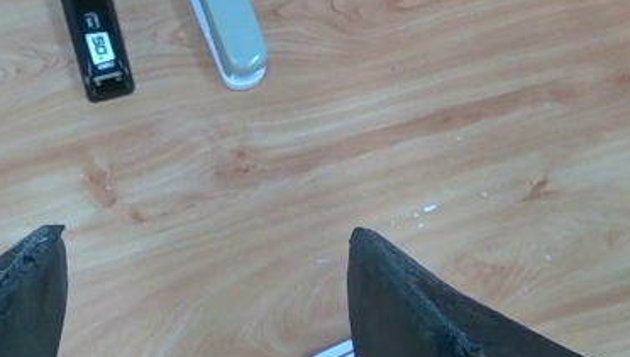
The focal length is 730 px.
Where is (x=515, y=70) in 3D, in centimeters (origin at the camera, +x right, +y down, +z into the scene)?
(13.6, -7.5, 52.6)

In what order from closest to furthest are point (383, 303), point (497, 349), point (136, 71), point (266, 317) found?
1. point (497, 349)
2. point (383, 303)
3. point (266, 317)
4. point (136, 71)

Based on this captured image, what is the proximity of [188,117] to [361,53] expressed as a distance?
0.422ft

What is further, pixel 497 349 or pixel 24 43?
pixel 24 43

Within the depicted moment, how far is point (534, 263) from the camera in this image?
0.484 meters

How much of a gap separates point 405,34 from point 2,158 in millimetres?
286

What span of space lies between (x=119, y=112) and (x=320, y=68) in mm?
140

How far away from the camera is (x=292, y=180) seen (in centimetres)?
47.4

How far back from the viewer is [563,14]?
1.799ft

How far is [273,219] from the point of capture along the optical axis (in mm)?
464

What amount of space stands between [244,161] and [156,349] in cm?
13.0

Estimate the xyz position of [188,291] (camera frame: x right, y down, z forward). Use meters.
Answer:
(-0.077, 0.069, 0.440)

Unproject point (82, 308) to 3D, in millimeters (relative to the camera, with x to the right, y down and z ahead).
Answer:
(-140, 78, 426)

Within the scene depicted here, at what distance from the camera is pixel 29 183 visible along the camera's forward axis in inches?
17.45

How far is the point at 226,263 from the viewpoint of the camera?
1.475ft

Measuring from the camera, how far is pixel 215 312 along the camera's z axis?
0.440 meters

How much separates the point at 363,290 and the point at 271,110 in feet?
1.175

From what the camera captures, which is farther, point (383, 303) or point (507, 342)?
point (383, 303)

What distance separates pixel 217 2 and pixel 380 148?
142mm

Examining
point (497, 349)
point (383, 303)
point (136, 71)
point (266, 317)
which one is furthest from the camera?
point (136, 71)

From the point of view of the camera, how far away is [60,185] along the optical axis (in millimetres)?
447

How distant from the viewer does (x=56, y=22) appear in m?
0.480

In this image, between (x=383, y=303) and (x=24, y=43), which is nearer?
(x=383, y=303)
